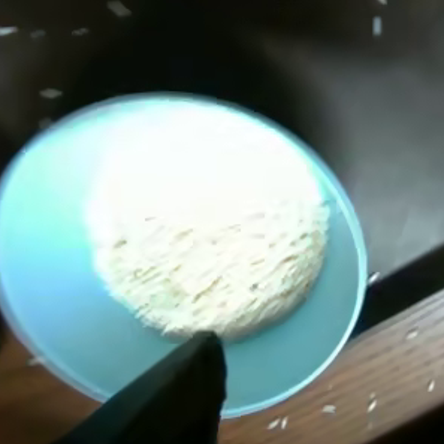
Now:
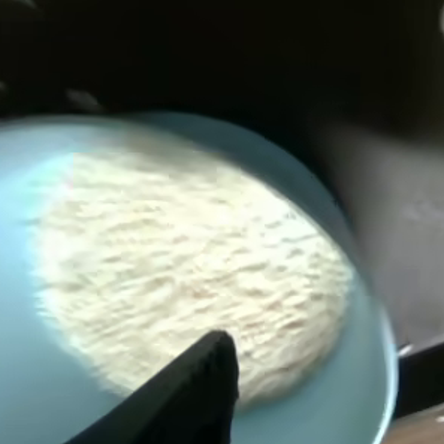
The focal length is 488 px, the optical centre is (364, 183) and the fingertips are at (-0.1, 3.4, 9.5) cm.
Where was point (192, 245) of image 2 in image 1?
[206, 203]
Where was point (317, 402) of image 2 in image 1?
[307, 320]
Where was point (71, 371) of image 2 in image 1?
[122, 314]
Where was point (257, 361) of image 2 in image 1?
[262, 290]
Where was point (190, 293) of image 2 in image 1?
[209, 241]
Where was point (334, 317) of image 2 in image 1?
[317, 250]
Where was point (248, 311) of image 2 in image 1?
[253, 251]
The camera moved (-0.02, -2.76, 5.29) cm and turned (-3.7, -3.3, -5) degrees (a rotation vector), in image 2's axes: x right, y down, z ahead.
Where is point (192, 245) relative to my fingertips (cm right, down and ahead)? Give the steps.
Match in image 1: (206, 203)
Lens distortion: small
With the camera's turn undone = (206, 203) rotated by (3.7, 3.3, 5) degrees = (237, 159)
Shift in y = 159 - 245 = -86 px
Pixels from centre = 159 - 183 = -24 px
Depth = (focal length · move down - pixels from centre · move ahead) / shift = (488 · (-2.76) - (-24) · 5.29) / (-86) = (-1346.88 - (-126.96)) / (-86) = -1219.92 / (-86) = 14.2 cm
Right of the camera = (x - centre x) · depth / focal length = (192 - 364) · 14.2 / 488 = -5.0 cm
Down from the camera = (y - centre y) · depth / focal length = (245 - 183) · 14.2 / 488 = 1.8 cm
Offset = (right, down, depth) - fingertips = (-5.0, 1.8, 14.2) - (-0.1, 3.4, 9.5) = (-4.9, -1.6, 4.7) cm
Would the fingertips close on that exact spot? no
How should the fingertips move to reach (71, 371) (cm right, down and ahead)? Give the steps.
Match in image 1: (122, 314)
Lens distortion: small
With the camera's turn undone = (122, 314) rotated by (3.7, 3.3, 5) degrees = (150, 258)
Shift in y = 258 - 371 = -113 px
Pixels from centre = 258 - 183 = 75 px
Depth = (focal length · move down - pixels from centre · move ahead) / shift = (488 · (-2.76) - 75 · 5.29) / (-113) = (-1346.88 - 396.75) / (-113) = -1743.63 / (-113) = 15.4 cm
Right of the camera ≈ -9.3 cm
Down from the camera ≈ 6.1 cm
Offset = (right, down, depth) - fingertips = (-9.3, 6.1, 15.4) - (-0.1, 3.4, 9.5) = (-9.2, 2.7, 5.9) cm
Would the fingertips close on that exact spot? no
